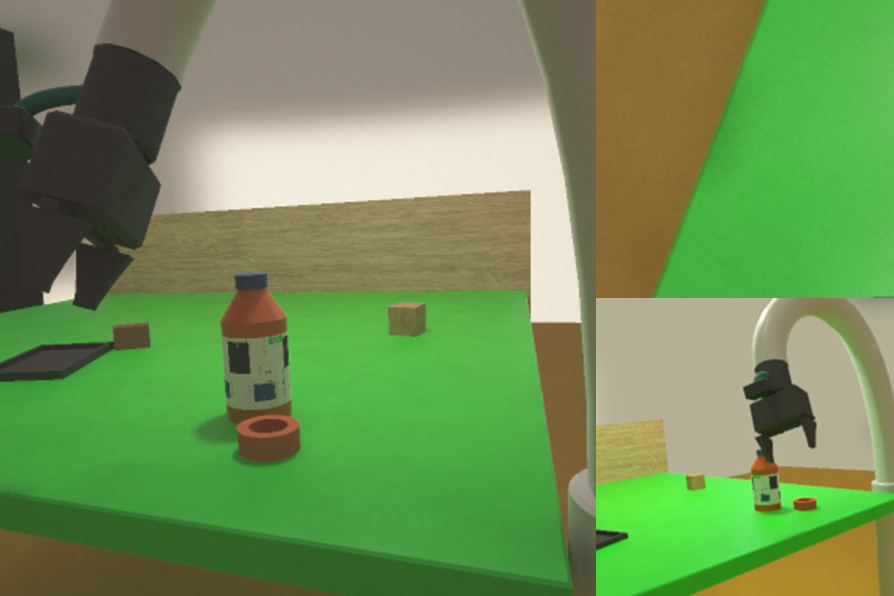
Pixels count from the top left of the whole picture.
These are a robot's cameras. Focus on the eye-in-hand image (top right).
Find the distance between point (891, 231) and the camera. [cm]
23.5 centimetres

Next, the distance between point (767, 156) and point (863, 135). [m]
0.042 metres

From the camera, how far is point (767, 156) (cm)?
24.3 centimetres

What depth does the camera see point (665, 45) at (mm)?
1005 millimetres

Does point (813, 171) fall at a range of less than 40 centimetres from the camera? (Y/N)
Y

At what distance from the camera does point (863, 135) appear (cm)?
23.6 centimetres

